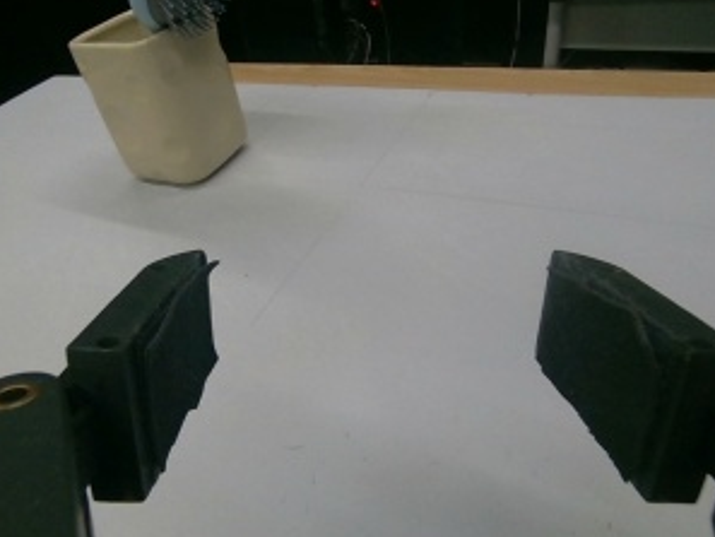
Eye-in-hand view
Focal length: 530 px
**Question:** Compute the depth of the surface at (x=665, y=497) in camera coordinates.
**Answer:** 7.6 centimeters

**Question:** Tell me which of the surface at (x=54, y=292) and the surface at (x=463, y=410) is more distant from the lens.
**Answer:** The surface at (x=54, y=292)

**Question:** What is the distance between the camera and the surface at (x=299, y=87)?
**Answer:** 50.3 centimeters

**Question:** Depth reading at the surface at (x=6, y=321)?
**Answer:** 30.0 centimeters

